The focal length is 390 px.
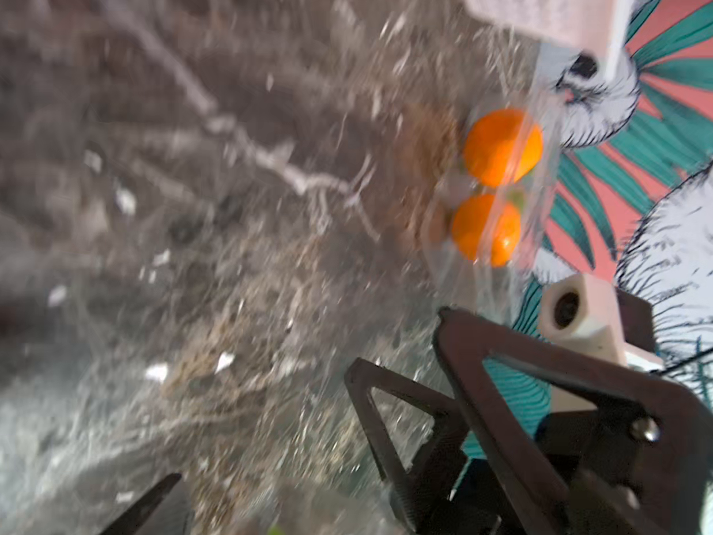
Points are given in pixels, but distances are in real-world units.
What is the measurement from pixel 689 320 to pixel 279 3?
605 mm

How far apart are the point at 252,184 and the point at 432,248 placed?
0.203 m

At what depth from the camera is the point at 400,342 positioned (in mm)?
316

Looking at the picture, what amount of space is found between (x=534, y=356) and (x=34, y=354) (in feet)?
0.430

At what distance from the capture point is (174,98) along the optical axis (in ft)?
0.390

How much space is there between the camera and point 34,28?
8.9cm

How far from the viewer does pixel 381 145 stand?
0.225 meters

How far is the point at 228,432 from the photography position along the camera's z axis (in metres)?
0.168

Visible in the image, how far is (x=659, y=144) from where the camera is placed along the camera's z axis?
51.4cm

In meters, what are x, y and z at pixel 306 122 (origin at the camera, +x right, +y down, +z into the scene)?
(-0.021, -0.058, 0.168)

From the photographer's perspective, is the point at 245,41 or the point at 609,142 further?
the point at 609,142

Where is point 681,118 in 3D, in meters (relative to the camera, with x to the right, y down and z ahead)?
(0.438, -0.188, 0.503)

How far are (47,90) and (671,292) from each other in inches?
25.50

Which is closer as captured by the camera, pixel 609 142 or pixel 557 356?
pixel 557 356

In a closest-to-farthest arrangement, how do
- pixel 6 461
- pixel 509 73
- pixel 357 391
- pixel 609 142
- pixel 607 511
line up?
pixel 607 511 < pixel 6 461 < pixel 357 391 < pixel 509 73 < pixel 609 142

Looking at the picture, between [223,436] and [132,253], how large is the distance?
0.086m

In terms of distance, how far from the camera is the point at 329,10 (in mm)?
165

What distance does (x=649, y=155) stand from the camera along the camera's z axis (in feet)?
1.702

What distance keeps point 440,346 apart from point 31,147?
0.108 metres

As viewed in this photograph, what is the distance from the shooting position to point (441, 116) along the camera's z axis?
290 millimetres

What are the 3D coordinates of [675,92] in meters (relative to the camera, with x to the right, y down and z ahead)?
(0.433, -0.222, 0.507)

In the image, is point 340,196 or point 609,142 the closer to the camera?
point 340,196

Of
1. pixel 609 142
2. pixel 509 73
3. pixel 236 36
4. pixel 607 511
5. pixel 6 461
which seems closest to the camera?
pixel 607 511
